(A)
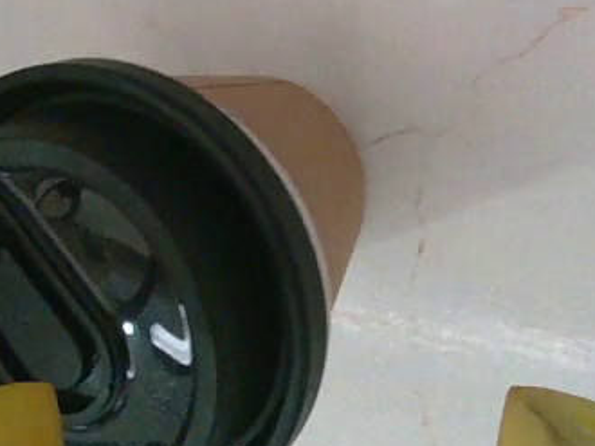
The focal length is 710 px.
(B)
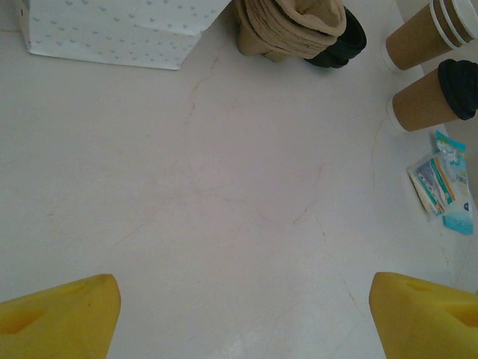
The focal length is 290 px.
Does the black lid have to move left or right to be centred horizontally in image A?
right
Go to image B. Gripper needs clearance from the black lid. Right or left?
left
